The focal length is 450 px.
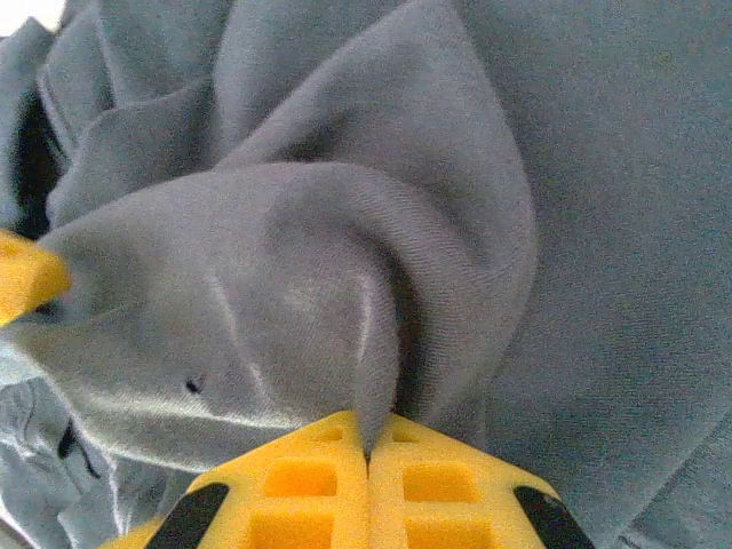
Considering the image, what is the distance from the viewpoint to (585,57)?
98 millimetres

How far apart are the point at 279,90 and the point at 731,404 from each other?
13.6 cm

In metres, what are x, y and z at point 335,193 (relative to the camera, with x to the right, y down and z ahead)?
(-0.006, -0.017, 0.096)

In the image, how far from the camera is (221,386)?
11.0 centimetres

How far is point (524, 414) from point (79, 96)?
0.194 meters

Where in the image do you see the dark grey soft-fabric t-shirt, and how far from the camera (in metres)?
[343,263], 0.095 metres

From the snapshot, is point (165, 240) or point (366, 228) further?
point (165, 240)

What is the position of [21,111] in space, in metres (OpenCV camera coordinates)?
(-0.147, -0.070, 0.191)

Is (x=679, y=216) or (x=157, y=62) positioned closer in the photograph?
(x=679, y=216)

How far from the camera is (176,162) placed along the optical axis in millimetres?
159

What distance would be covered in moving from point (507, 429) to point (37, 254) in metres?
0.145

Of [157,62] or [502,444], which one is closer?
[502,444]

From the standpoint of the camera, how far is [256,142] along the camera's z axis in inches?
4.75

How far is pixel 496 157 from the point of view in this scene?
0.312 feet

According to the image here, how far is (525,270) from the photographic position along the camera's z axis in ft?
0.307

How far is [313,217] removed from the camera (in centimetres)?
9.8

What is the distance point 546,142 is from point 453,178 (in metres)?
0.025

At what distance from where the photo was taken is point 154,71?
16.0 cm
